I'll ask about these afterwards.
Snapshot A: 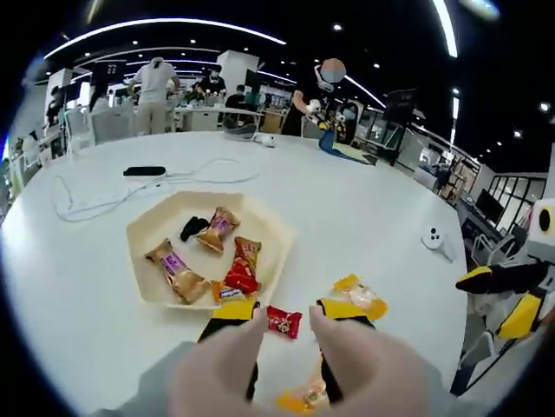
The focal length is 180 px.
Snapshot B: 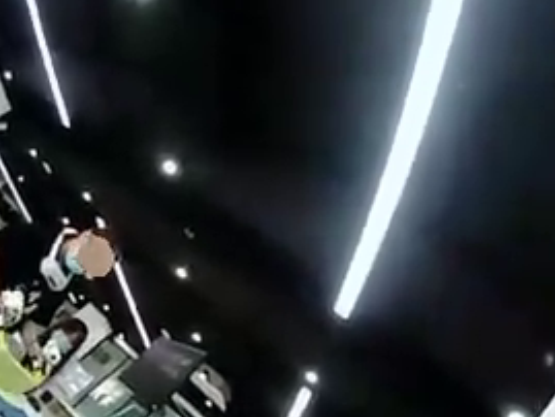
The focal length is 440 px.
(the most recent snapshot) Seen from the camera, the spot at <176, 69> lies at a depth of 284.8cm.
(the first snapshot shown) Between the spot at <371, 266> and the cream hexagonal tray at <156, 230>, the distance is 32.9cm.
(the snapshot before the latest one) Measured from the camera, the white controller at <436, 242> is 34.8cm away.
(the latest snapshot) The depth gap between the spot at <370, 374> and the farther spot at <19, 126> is 161.9cm.
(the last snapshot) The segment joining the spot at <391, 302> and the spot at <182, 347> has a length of 152.7cm.
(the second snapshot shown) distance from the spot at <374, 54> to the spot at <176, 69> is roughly 143.2cm
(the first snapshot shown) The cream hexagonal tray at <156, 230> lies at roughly 20.7cm from the camera.
